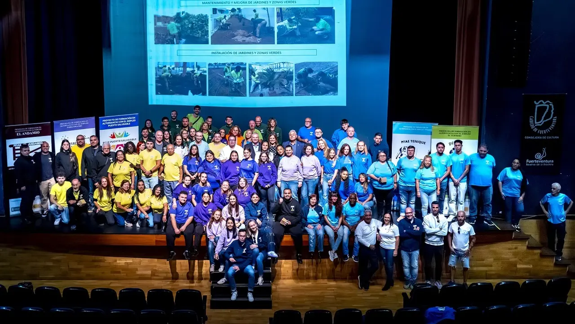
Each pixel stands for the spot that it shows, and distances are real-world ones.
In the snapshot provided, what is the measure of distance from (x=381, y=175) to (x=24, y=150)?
6.59 metres

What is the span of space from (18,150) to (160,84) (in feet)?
12.2

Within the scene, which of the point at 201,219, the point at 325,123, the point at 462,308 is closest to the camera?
the point at 462,308

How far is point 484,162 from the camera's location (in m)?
10.5

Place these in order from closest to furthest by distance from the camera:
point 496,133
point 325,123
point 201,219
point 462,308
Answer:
point 462,308 → point 201,219 → point 496,133 → point 325,123

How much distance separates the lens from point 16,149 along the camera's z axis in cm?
1061

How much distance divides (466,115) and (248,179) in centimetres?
480

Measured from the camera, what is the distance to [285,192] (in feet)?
31.5

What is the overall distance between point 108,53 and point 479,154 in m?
8.56

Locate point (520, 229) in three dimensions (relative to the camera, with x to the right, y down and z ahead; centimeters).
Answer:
(430, 125, 1055)

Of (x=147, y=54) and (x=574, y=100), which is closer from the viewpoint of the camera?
(x=574, y=100)

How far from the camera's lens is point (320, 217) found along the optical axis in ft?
32.4

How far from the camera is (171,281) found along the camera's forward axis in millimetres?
9852

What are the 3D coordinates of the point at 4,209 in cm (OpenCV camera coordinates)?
(-533, 90, 1077)

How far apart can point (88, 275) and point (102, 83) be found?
17.0 ft

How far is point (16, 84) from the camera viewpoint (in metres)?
11.9

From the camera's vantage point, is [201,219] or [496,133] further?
[496,133]

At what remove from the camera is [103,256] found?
32.5 feet

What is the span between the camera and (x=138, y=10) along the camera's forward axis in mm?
13203

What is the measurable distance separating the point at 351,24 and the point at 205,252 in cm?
635

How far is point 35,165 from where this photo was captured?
1066cm

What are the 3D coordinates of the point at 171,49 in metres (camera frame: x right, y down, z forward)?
(-2.67, -2.58, 13.14)

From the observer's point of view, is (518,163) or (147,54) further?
(147,54)
